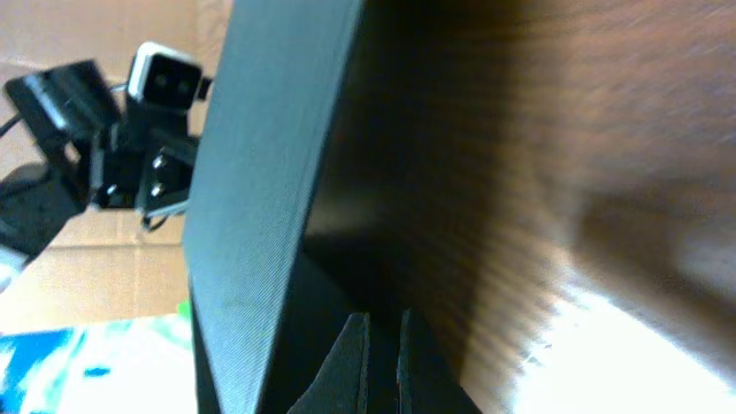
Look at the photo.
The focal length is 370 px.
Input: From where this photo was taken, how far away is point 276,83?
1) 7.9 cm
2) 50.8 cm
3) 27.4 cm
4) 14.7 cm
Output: 4
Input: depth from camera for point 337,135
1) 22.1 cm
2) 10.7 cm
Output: 1
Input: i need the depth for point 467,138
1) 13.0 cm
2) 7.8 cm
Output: 1
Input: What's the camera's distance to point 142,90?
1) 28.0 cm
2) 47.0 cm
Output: 1
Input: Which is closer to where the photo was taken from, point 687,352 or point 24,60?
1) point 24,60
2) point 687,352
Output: 2
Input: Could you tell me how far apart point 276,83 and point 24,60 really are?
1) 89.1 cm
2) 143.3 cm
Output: 1
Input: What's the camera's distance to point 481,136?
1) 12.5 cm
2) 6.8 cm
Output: 1
